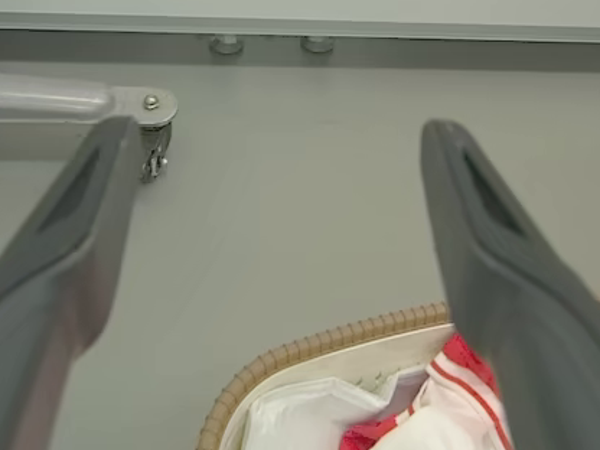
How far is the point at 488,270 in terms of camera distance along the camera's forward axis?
0.279ft

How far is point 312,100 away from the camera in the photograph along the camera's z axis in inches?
28.98

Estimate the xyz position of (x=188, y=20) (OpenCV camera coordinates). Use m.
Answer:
(-0.110, -0.203, 0.676)

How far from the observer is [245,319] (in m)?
0.58

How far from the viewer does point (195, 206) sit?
639mm

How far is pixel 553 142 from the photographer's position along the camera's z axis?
734 mm

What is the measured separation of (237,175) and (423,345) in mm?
288

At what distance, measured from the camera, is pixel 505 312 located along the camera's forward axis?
0.277 ft

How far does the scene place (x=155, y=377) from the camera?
54.3 centimetres

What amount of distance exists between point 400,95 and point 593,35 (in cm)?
21.4

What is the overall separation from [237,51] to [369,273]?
1.004 ft

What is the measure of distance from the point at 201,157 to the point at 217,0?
0.15m

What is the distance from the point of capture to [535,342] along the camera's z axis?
3.05 inches

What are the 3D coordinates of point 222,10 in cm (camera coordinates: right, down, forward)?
(-7.5, -21.1, 67.0)

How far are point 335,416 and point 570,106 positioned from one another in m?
0.49

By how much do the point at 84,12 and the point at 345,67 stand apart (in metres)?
0.29

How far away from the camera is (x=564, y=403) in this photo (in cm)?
7.2

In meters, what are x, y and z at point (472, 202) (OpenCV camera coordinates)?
(0.022, -0.003, 0.091)
